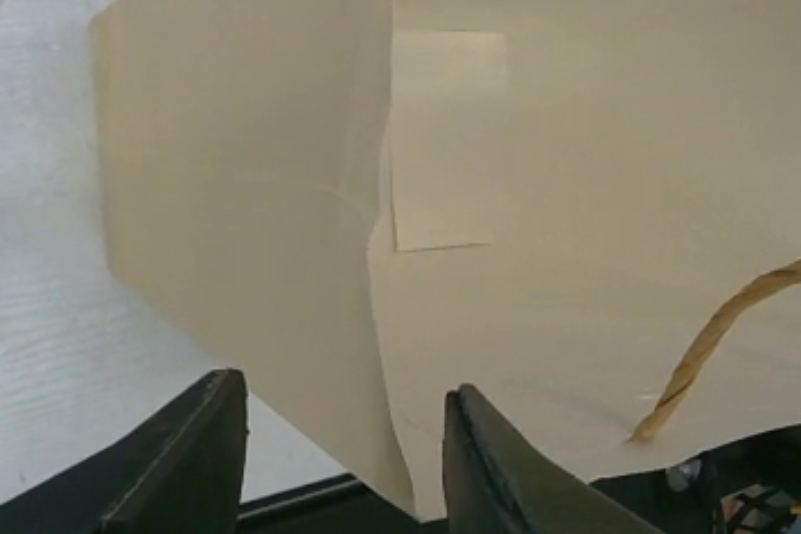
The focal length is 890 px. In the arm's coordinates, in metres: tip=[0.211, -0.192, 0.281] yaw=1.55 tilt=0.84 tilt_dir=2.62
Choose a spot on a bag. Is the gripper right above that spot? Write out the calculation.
Bag: pixel (479, 125)
Going straight down, the gripper lands at: (75, 238)
Error right in the image ~ 0.170 m
Error up in the image ~ 0.050 m
Image right, in the arm's axes = (cos(yaw), sin(yaw)) = (cos(1.55), sin(1.55)) = (0.021, 1.000)
Image up, in the arm's axes = (-sin(yaw), cos(yaw)) = (-1.000, 0.021)
Move = error right * image right + error up * image up = 0.170 * (0.021, 1.000) + 0.050 * (-1.000, 0.021) = (-0.046, 0.171) m
Goal = tip + move = (0.211, -0.192) + (-0.046, 0.171) = (0.165, -0.021) m
Distance to move = sqrt((-0.046)**2 + 0.171**2) = 0.177 m
Lined up (within 0.02 m)? 0.177 >= 0.02, so no
